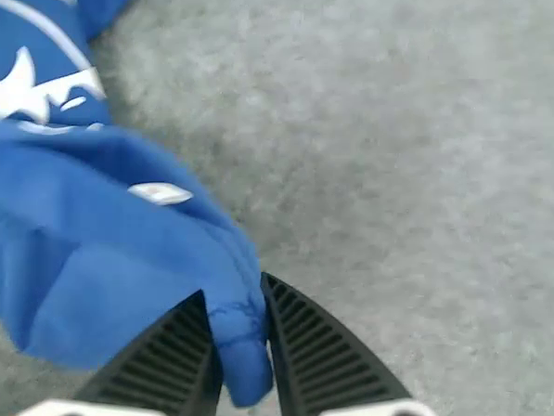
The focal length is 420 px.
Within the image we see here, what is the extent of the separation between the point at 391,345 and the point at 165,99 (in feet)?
0.806

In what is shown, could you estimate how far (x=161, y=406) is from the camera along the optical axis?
0.081 m

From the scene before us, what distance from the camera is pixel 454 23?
1.049 ft

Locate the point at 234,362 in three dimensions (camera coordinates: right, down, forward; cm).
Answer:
(-1.1, 3.9, 10.7)

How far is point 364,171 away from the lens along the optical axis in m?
0.306

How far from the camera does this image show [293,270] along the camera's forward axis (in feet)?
0.966

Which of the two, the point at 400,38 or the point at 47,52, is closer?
the point at 47,52

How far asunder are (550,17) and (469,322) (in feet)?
0.884

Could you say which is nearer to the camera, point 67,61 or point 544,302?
point 67,61

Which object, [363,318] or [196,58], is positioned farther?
[363,318]

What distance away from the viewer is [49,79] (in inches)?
8.64

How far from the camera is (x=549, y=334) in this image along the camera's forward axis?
0.386m

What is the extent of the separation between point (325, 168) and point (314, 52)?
79 mm

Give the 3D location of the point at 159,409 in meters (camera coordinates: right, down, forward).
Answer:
(-0.022, 0.038, 0.080)

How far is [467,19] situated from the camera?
1.062 feet

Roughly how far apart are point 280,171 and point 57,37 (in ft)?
0.481

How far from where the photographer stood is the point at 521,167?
1.171ft

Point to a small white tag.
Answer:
(161, 193)
